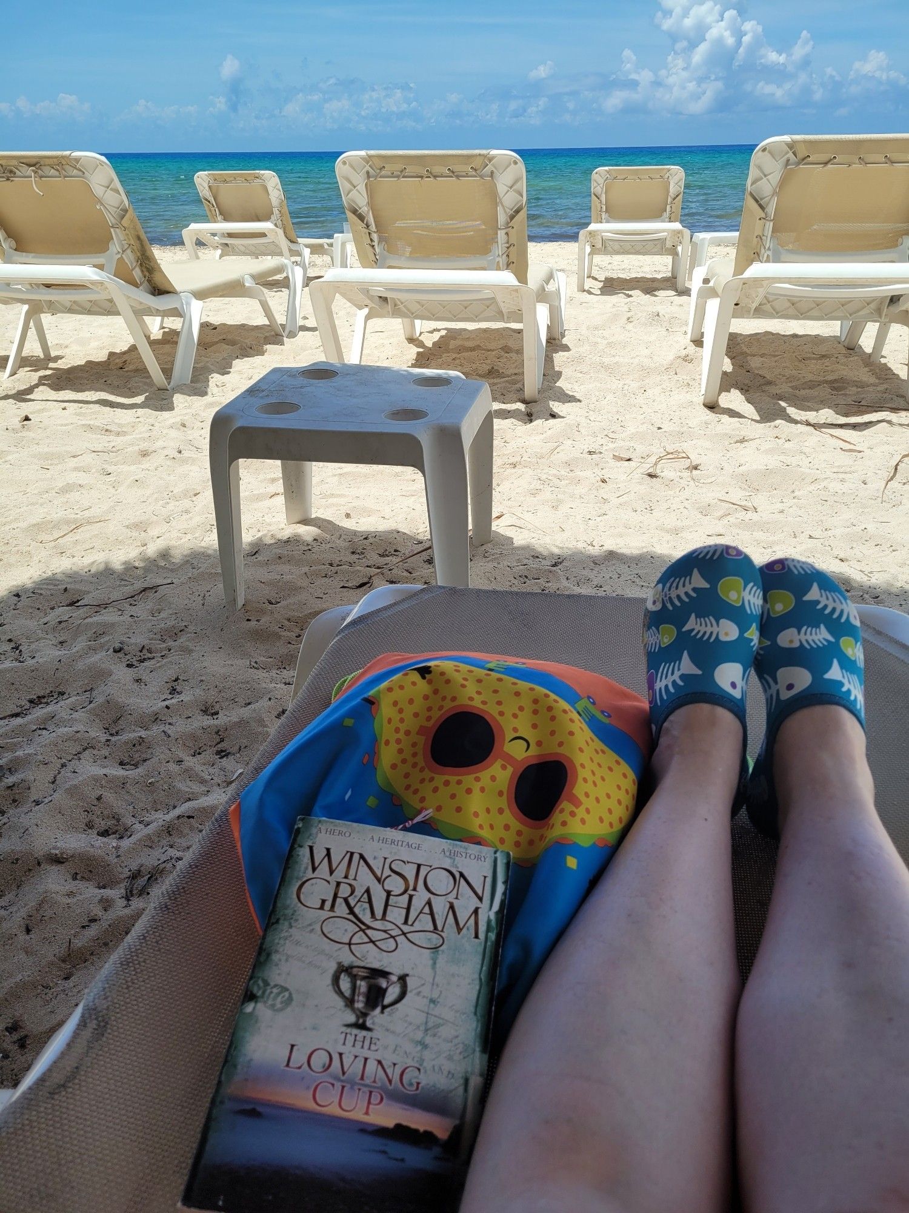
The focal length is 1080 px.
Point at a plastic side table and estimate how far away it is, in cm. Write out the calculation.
Position in the image: (359, 435)
Edge pixels: (208, 447), (489, 450)
Apparent span = √((489 - 208)² + (450 - 447)²) = 281 px
Actual span ≈ 42.4 cm
Depth = focal length · actual span / apparent span = 1080 · 42.4 / 281 = 163.0 cm
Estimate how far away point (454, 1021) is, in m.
0.77
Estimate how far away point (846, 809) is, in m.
0.90
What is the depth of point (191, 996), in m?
0.84
